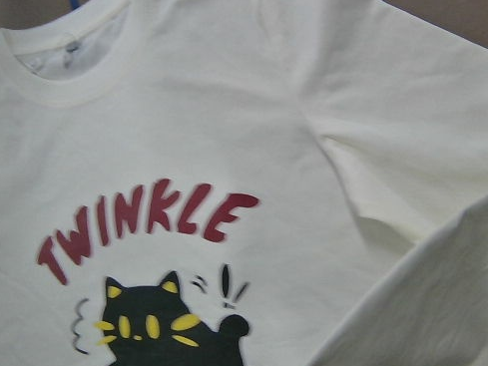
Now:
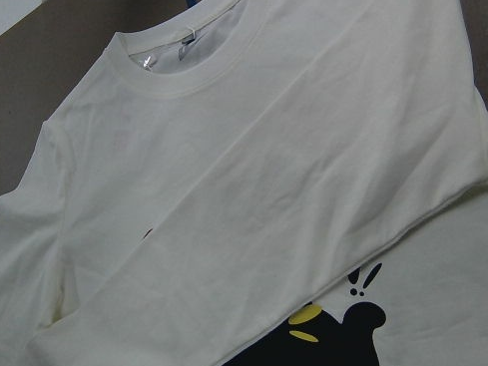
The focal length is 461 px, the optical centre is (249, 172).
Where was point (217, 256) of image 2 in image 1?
[109, 267]
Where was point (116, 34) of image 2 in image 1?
[0, 30]
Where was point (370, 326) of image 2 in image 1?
[237, 335]
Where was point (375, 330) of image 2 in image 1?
[242, 339]
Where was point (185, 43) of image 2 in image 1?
[69, 51]
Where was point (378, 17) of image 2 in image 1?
[251, 47]
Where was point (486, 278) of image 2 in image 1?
[329, 300]
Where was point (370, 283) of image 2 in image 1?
[238, 298]
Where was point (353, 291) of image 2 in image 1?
[225, 305]
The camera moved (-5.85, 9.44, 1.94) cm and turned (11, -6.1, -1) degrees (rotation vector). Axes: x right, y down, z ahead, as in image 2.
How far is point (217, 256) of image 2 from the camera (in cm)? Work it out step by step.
In image 1: (109, 267)
Lens distortion: small
With the camera's turn undone = (109, 267) rotated by (-11, 6.1, 1) degrees = (152, 358)
Disparity in y = 358 - 256 = 102 px
Pixels from centre = 358 - 172 = 186 px
Depth = (focal length · move down - pixels from centre · move ahead) / disparity = (461 · 9.44 - 186 · 1.94) / 102 = (4351.84 - 360.84) / 102 = 3991 / 102 = 39.1 cm
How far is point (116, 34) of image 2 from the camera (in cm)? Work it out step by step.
In image 1: (0, 30)
Lens distortion: small
With the camera's turn undone = (0, 30) rotated by (-11, 6.1, 1) degrees = (70, 124)
Disparity in y = 124 - 34 = 90 px
Pixels from centre = 124 - 172 = -48 px
Depth = (focal length · move down - pixels from centre · move ahead) / disparity = (461 · 9.44 - (-48) · 1.94) / 90 = (4351.84 - (-93.12)) / 90 = 4444.96 / 90 = 49.4 cm
